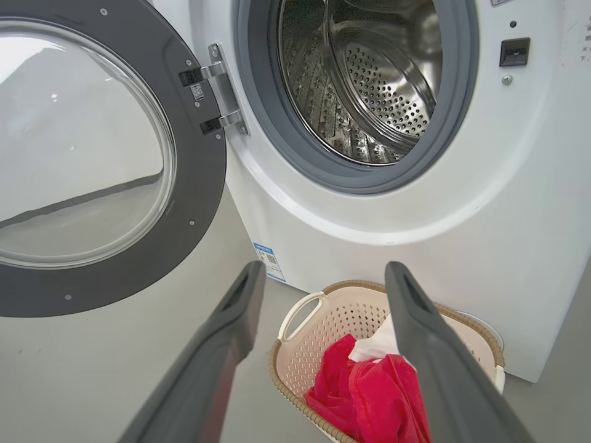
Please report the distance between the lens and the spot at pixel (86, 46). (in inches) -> Estimated at 15.5 inches.
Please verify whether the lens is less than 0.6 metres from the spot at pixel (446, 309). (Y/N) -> Y
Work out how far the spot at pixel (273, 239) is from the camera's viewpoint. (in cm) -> I'd say 65.3 centimetres.
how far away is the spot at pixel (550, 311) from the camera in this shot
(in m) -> Estimated at 0.331 metres.
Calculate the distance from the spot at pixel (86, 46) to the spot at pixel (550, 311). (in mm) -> Best guess: 649 millimetres.
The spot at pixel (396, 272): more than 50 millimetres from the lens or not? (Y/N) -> Y
